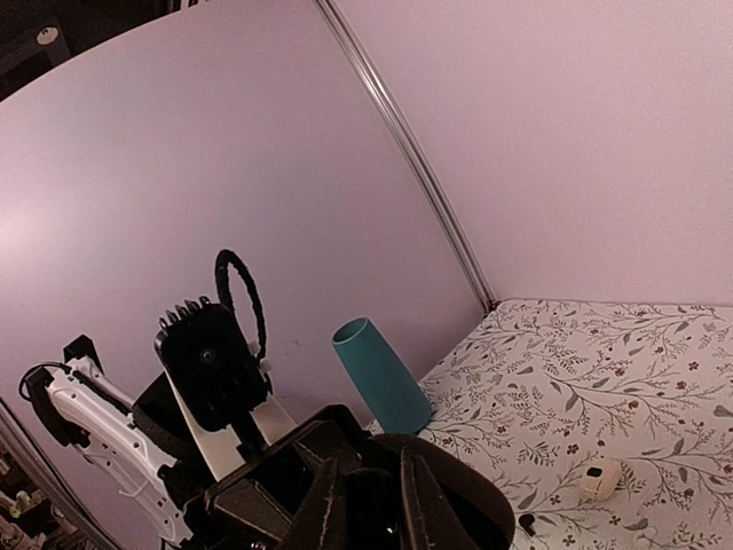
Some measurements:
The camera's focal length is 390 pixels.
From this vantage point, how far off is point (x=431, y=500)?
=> about 2.7 inches
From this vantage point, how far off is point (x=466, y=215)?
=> about 33.9 inches
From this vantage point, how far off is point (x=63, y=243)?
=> about 21.6 inches
